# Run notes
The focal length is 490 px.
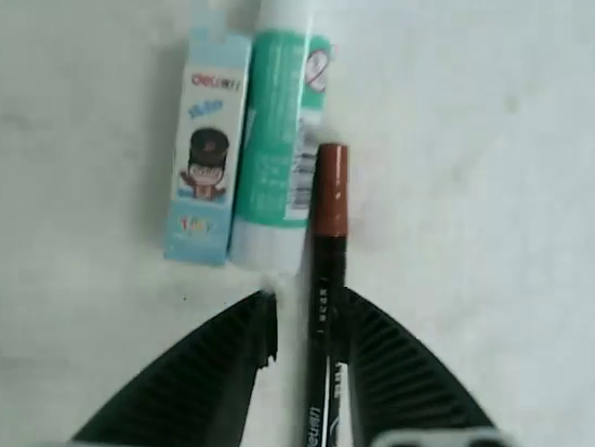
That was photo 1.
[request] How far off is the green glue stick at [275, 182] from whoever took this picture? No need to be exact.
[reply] about 123 millimeters
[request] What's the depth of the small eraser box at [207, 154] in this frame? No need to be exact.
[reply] about 125 millimeters
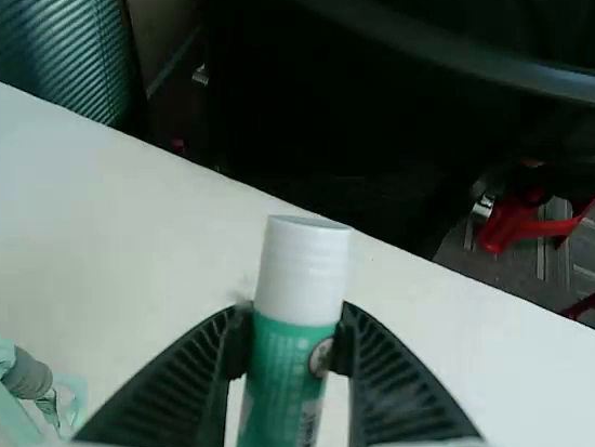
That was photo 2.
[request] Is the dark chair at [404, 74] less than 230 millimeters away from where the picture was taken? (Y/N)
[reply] N
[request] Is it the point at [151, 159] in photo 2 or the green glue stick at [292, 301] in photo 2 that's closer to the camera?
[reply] the green glue stick at [292, 301] in photo 2
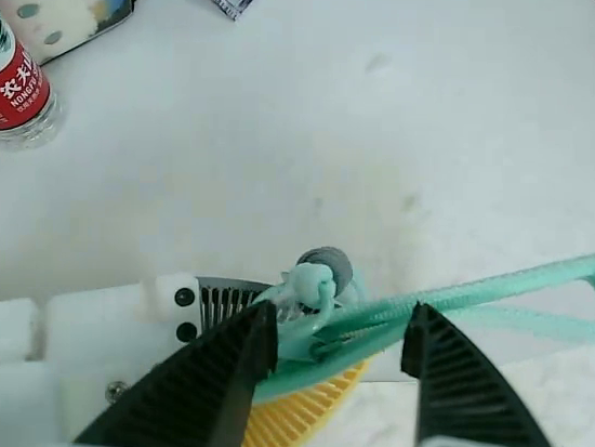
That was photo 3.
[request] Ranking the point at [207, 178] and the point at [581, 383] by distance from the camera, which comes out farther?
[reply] the point at [207, 178]
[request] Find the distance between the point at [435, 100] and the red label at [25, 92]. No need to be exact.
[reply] about 310 millimeters
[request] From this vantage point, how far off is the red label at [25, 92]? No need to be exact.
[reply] about 348 millimeters
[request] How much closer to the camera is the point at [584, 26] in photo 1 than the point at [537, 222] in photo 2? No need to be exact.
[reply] 1201 millimeters
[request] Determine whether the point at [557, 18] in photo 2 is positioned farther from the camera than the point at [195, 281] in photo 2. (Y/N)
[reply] Y
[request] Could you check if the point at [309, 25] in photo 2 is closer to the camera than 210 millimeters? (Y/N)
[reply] N
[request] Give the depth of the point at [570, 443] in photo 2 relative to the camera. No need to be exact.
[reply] about 412 millimeters
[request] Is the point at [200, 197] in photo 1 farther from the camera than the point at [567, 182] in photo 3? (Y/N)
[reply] N
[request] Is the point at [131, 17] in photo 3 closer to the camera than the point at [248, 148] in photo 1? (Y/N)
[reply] N
